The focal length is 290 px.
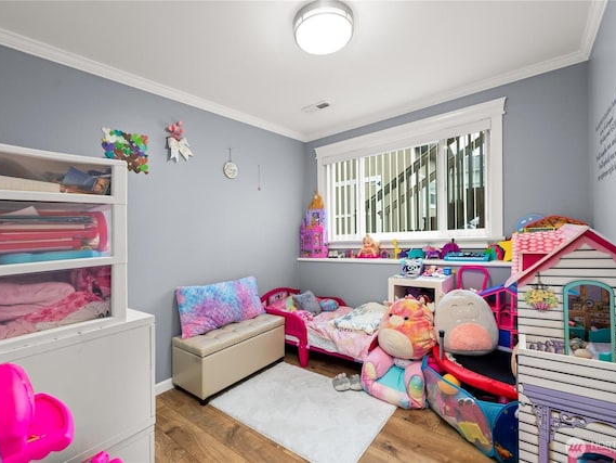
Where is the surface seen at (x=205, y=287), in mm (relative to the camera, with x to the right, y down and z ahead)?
(-947, 524, 2727)

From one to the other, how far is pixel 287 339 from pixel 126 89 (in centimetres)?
272

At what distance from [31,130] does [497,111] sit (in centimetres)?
362

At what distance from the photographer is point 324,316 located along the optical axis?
3.13 meters

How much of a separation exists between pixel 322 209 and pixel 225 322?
185 centimetres

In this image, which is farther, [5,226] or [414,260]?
[414,260]

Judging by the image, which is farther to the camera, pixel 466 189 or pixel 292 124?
pixel 292 124

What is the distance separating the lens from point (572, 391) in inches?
37.3

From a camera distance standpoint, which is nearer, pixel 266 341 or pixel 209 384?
pixel 209 384

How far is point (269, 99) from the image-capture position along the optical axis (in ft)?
9.60

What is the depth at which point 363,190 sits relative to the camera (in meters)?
3.67

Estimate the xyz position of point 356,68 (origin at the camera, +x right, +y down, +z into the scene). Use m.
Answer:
(0.40, -1.33, 2.37)

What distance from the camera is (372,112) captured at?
324 centimetres

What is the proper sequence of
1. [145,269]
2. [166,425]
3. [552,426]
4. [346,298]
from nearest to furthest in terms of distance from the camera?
[552,426] → [166,425] → [145,269] → [346,298]

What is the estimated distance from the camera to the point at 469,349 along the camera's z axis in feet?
6.58

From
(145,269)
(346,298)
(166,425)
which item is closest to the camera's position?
(166,425)

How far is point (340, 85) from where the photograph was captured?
8.64 ft

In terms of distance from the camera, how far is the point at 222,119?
309 centimetres

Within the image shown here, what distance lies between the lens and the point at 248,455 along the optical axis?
1744 mm

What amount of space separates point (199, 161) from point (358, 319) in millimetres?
2190

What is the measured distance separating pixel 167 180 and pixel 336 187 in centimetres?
207

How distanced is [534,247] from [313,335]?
1.99 m

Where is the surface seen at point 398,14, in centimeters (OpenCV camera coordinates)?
(57, -134, 177)
